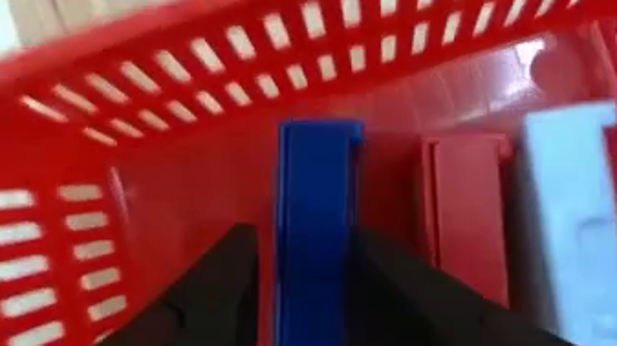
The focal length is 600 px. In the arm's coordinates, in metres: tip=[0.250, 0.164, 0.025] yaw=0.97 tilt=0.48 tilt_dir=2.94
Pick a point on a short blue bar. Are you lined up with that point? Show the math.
Short blue bar: at (317, 211)
Going straight down, the gripper lands at: (307, 249)
Offset right in the image ≈ 0.003 m
Offset up in the image ≈ 0.007 m
Image right, in the arm's axes = (cos(yaw), sin(yaw)) = (cos(0.97), sin(0.97)) = (0.565, 0.825)
Image up, in the arm's axes = (-sin(yaw), cos(yaw)) = (-0.825, 0.565)
Move = offset right × image right + offset up × image up = 0.003 × (0.565, 0.825) + 0.007 × (-0.825, 0.565) = (-0.004, 0.006) m
New position = tip + move = (0.250, 0.164) + (-0.004, 0.006) = (0.246, 0.170) m
Length of the move = √((-0.004)² + 0.006²) = 0.007 m
Lined up (within 0.02 m)? 0.007 < 0.02, so yes
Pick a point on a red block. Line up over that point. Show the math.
Red block: at (465, 211)
Going straight down, the gripper lands at: (307, 249)
Offset right in the image ≈ 0.029 m
Offset up in the image ≈ 0.007 m
Image right, in the arm's axes = (cos(yaw), sin(yaw)) = (cos(0.97), sin(0.97)) = (0.565, 0.825)
Image up, in the arm's axes = (-sin(yaw), cos(yaw)) = (-0.825, 0.565)
Move = offset right × image right + offset up × image up = 0.029 × (0.565, 0.825) + 0.007 × (-0.825, 0.565) = (0.011, 0.028) m
New position = tip + move = (0.250, 0.164) + (0.011, 0.028) = (0.261, 0.192) m
Length of the move = √(0.011² + 0.028²) = 0.030 m
Lined up to begin with (within 0.02 m)? 0.030 ≥ 0.02, so no
